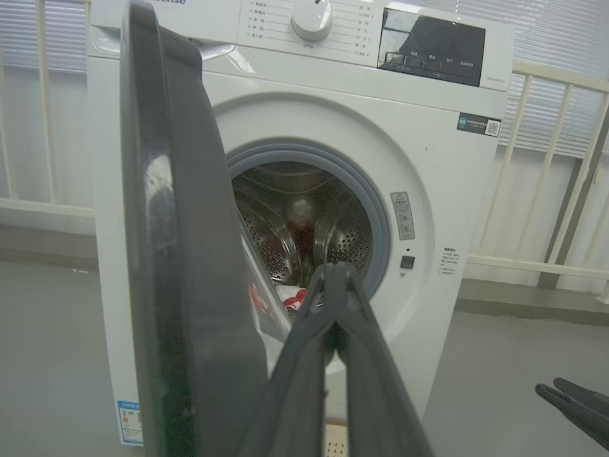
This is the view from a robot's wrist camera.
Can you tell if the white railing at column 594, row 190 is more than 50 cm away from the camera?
Yep.
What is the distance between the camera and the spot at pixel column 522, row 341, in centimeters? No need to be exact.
Approx. 103 cm.
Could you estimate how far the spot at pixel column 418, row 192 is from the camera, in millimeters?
Approx. 447 mm.
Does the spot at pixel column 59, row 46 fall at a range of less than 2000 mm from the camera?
Yep.
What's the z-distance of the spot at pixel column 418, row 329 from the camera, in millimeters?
Approx. 499 mm.
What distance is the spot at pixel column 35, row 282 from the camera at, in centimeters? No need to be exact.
Approx. 113 cm.
